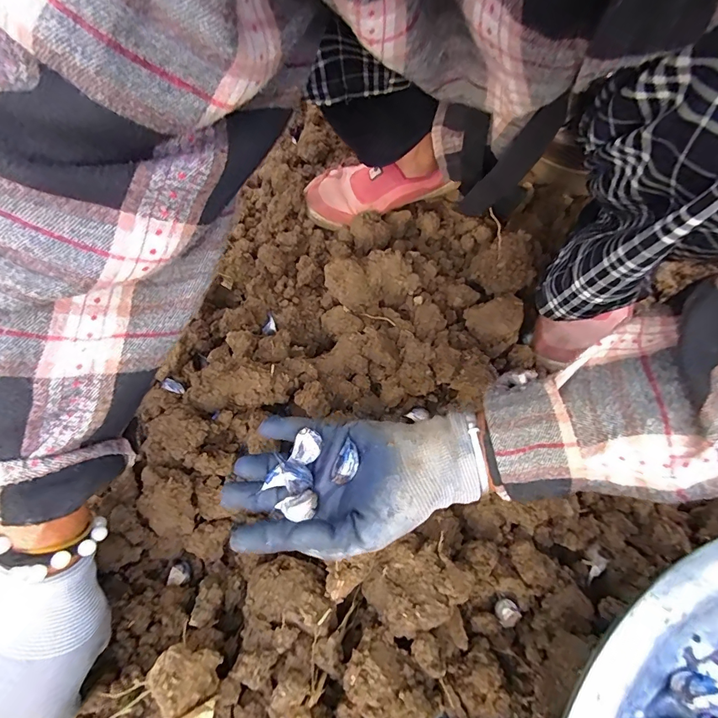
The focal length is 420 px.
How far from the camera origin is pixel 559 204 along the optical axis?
1.861ft

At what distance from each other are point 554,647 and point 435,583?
106 mm

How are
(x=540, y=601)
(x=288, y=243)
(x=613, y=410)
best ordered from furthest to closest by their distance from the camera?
(x=288, y=243), (x=540, y=601), (x=613, y=410)

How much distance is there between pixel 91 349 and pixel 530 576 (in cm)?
36.5

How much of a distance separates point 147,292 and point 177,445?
175 mm

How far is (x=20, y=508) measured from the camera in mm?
214

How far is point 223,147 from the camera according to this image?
201mm

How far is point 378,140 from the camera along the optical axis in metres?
0.46

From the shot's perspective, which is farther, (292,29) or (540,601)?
(540,601)

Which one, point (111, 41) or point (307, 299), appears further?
point (307, 299)

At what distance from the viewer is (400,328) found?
18.56 inches

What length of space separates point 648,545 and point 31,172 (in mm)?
489

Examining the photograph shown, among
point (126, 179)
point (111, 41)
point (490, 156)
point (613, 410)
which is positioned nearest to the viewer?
point (111, 41)

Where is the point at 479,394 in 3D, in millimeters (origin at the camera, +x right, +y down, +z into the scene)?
(114, 34, 393)

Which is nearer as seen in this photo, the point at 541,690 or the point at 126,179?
the point at 126,179

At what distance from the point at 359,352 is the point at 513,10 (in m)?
0.33

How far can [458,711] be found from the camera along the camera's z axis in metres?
0.31

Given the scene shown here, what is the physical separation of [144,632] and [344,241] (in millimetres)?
454

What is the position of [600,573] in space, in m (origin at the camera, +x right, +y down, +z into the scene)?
(0.216, 0.192, 0.372)

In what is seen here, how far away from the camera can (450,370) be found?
42.8cm

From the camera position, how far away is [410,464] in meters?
0.27

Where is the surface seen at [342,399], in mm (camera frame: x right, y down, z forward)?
(-17, 41, 427)

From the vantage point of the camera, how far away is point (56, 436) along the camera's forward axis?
217mm
